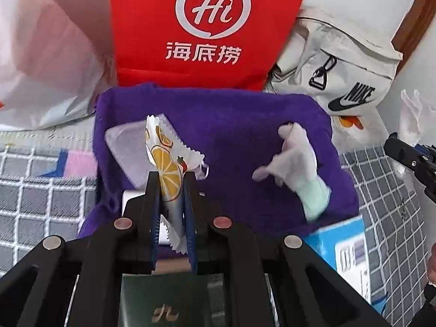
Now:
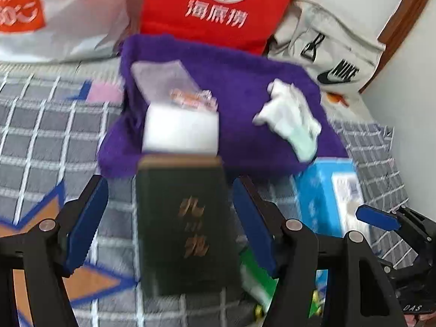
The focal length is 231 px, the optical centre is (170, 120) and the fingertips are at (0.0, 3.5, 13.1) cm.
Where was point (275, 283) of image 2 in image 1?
out of view
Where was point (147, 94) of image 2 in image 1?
[125, 167]
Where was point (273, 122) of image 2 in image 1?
[279, 175]
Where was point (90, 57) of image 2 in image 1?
[63, 122]
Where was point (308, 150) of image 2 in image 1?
[318, 203]
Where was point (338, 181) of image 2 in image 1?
[341, 251]
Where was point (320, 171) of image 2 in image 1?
[321, 244]
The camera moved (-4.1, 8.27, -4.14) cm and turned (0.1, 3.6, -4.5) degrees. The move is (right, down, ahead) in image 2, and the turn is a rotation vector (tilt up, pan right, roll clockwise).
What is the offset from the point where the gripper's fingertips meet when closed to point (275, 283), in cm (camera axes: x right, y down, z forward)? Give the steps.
Match in image 1: out of view, so can't triangulate
Depth by eye ~ 17.2 cm
Right of the camera ~ 10.7 cm
Down from the camera ~ 16.5 cm
Offset = (right, down, depth) - fingertips = (10.7, 16.5, 17.2) - (0.0, 3.5, 13.1) = (10.7, 13.0, 4.1) cm
Between the fingers? no
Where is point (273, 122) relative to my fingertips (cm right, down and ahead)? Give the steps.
Match in image 1: (279, 175)
Lens distortion: too large to triangulate
Depth by eye ~ 29.1 cm
Right of the camera ~ 14.0 cm
Down from the camera ~ 0.3 cm
Offset = (right, down, depth) - fingertips = (14.0, 0.3, 29.1) - (0.0, 3.5, 13.1) = (14.0, -3.2, 16.0) cm
Between the fingers? no
